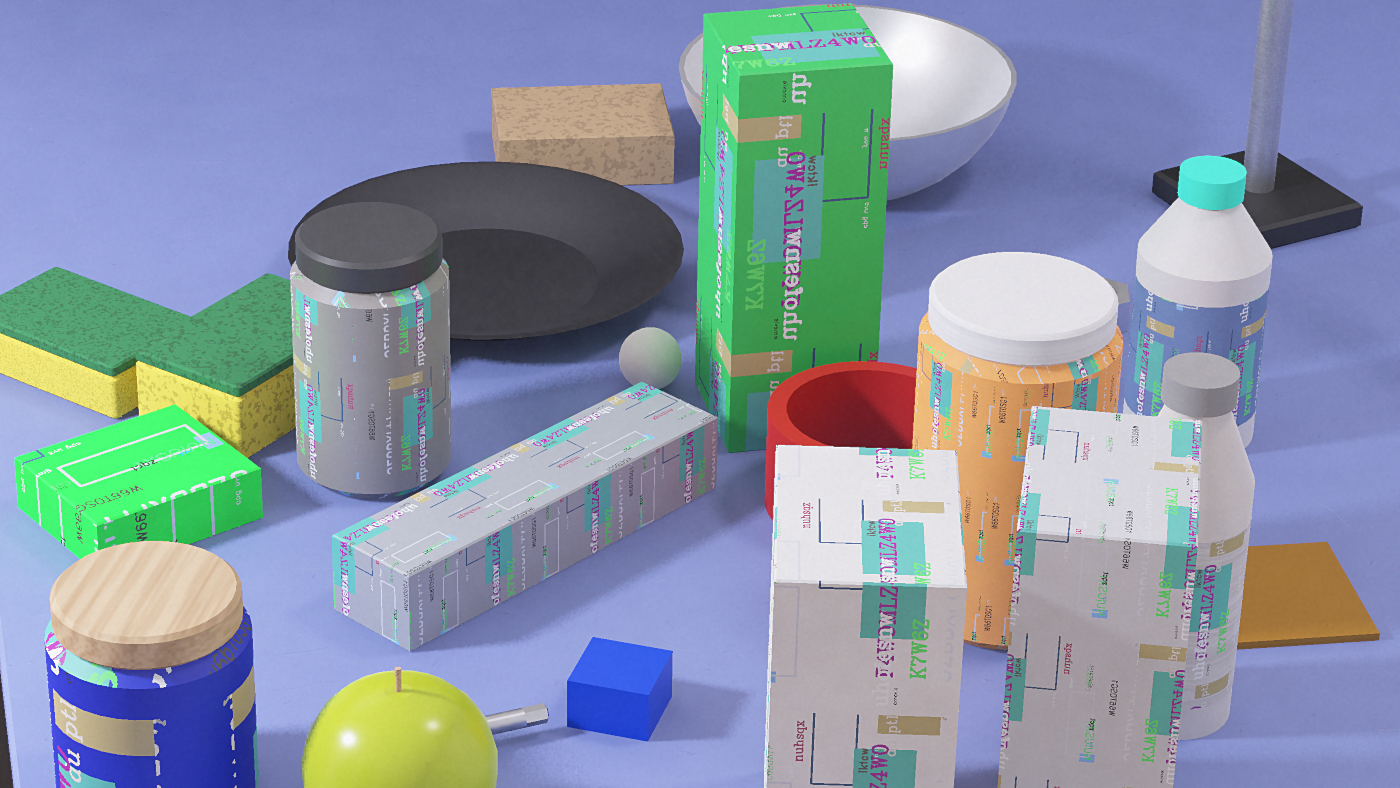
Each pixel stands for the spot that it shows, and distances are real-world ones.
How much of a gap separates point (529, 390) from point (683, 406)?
0.380 ft

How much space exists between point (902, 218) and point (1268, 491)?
1.038ft

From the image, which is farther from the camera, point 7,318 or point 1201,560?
point 7,318

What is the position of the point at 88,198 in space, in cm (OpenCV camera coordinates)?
(-32.1, -10.3, 190.1)

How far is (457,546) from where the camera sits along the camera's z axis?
153.0 centimetres

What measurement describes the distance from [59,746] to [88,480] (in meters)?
0.219

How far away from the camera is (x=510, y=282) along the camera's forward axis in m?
1.818

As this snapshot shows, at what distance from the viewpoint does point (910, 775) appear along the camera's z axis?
4.389 feet

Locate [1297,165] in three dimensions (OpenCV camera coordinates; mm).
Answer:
(319, -122, 1933)

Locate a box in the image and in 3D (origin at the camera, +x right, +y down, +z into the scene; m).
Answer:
(788, 204), at (0.040, -0.085, 1.624)

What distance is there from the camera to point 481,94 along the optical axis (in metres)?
2.027

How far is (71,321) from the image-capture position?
1.718 meters

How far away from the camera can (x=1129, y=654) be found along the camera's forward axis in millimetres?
1324

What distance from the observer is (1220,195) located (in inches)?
64.38

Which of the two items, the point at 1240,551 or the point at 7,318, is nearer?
the point at 1240,551

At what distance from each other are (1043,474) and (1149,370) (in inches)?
13.60

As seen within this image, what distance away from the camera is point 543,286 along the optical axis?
181.5cm

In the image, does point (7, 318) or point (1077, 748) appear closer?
point (1077, 748)
